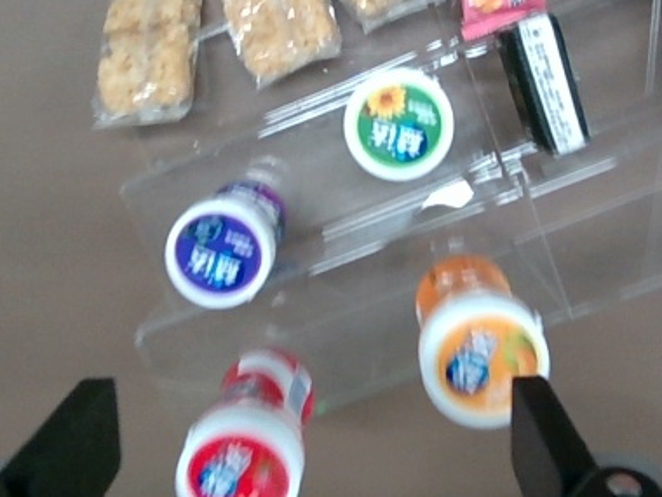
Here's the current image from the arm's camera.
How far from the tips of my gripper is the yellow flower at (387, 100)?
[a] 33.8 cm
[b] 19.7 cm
[b] 19.7 cm
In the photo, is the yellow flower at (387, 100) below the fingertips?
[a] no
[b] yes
[a] no
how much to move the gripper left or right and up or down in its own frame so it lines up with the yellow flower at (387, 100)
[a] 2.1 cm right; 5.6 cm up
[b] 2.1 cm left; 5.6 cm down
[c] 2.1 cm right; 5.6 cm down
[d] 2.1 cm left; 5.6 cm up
[a] 2.1 cm right; 5.6 cm up
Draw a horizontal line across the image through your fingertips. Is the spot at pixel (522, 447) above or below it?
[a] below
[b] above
[a] below
